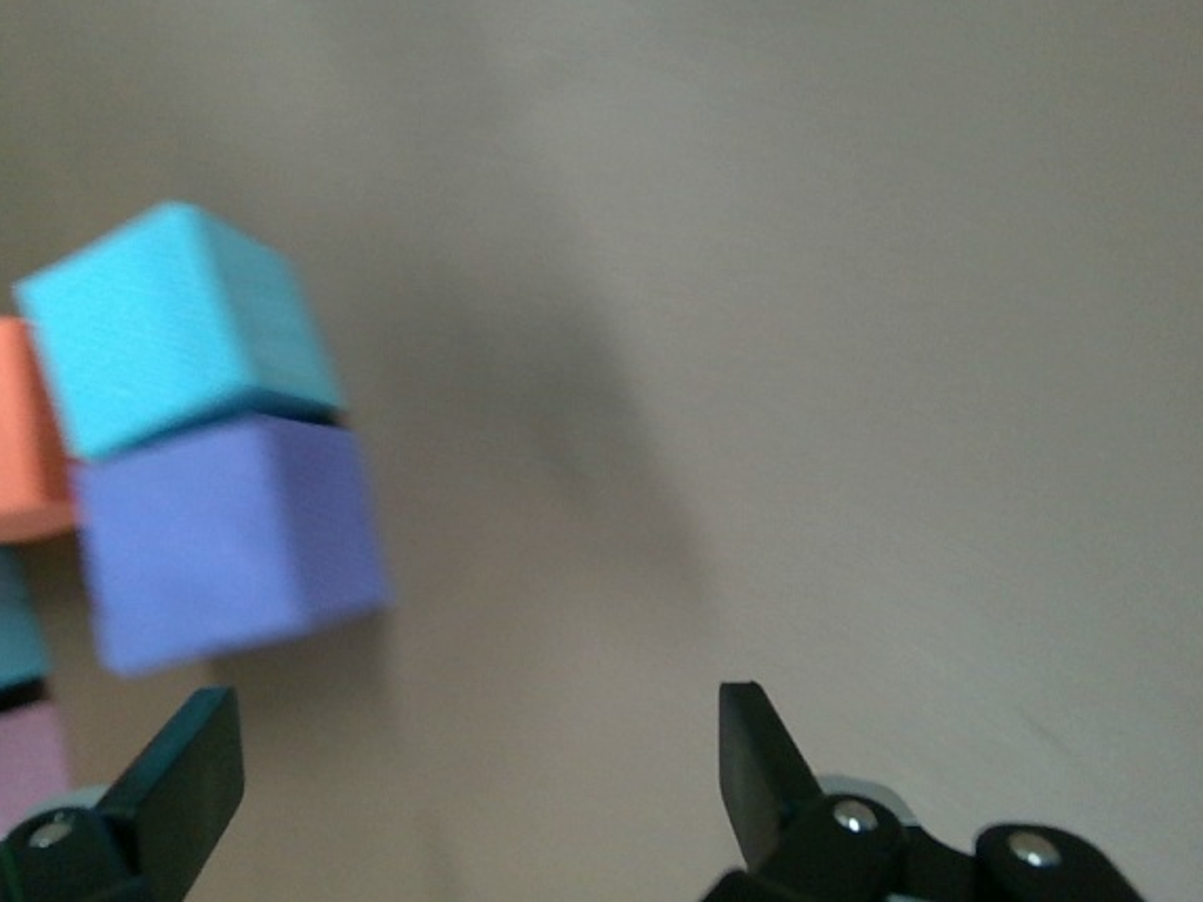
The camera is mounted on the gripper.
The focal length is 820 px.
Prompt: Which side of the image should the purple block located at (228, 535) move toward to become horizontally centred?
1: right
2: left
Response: 1

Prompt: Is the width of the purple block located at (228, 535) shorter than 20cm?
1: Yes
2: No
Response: 1

